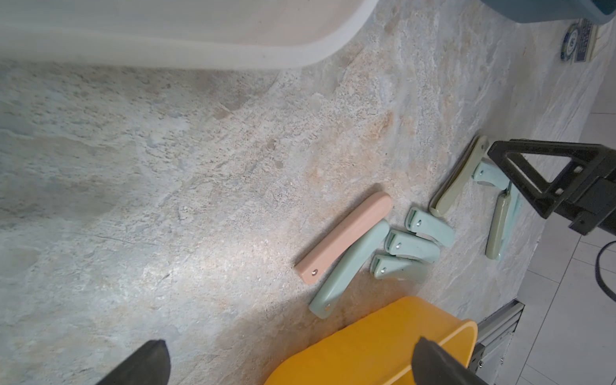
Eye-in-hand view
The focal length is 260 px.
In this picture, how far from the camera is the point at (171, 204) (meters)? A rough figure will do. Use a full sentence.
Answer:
The distance between the lens and the point at (171, 204) is 0.13m.
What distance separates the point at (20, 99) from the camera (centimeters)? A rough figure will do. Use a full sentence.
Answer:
Along the camera's viewing axis, the point at (20, 99) is 9cm out.
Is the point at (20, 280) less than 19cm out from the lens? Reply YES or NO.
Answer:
YES
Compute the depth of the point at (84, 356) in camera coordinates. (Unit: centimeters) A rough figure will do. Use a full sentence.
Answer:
The distance between the lens and the point at (84, 356) is 13cm.
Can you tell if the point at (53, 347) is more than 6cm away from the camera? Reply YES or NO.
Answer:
YES
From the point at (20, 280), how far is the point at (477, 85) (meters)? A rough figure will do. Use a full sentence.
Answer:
Taking depth into account, the point at (20, 280) and the point at (477, 85) are 0.36m apart.
